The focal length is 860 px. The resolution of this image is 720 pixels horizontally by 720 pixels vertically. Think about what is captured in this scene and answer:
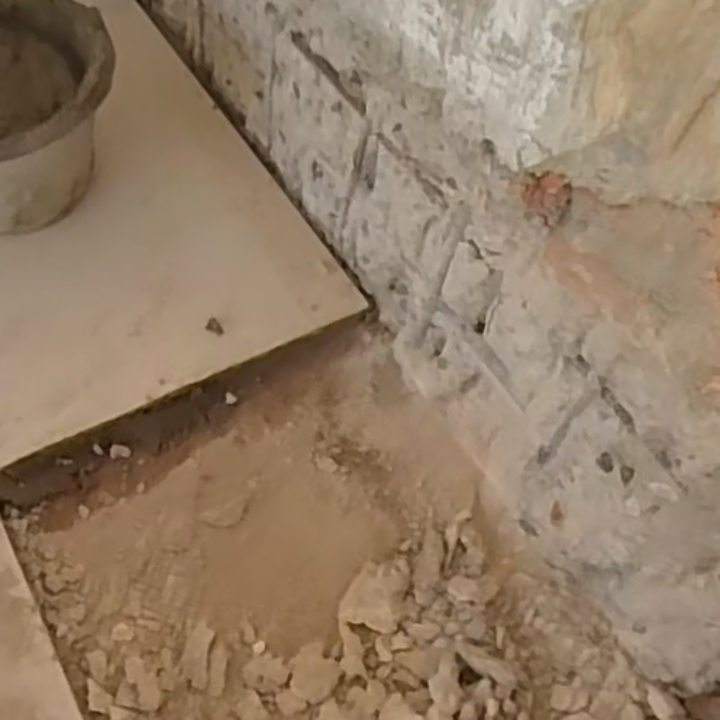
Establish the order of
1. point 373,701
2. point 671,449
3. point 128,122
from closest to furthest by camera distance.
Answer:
point 671,449
point 373,701
point 128,122

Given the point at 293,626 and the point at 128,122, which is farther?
the point at 128,122

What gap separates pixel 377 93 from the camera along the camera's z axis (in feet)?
2.488

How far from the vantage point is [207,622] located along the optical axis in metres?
0.719

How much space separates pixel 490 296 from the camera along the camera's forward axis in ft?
2.380

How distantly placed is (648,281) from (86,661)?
1.717 ft

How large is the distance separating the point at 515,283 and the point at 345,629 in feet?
1.045

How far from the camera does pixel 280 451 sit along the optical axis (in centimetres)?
82.4

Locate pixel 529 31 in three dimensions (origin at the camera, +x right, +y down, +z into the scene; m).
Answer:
(0.102, -0.199, 0.539)

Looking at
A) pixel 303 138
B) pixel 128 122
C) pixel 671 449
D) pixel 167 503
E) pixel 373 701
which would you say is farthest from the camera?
pixel 128 122

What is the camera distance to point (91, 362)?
818 millimetres

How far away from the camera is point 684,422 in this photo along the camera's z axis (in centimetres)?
57.7

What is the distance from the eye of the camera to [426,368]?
0.844 metres

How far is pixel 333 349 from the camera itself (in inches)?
34.98

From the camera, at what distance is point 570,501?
0.712m

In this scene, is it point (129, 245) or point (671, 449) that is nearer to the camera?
point (671, 449)

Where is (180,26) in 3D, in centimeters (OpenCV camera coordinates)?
(-22.9, -42.3, 109.2)

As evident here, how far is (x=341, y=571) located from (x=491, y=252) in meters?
0.306

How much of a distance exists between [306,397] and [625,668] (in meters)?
0.373

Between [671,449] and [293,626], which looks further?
[293,626]

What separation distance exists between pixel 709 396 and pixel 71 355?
56.4cm

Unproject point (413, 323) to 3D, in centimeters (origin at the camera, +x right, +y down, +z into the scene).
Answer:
(5.1, -3.4, 83.8)

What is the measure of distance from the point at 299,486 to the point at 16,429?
0.268 m
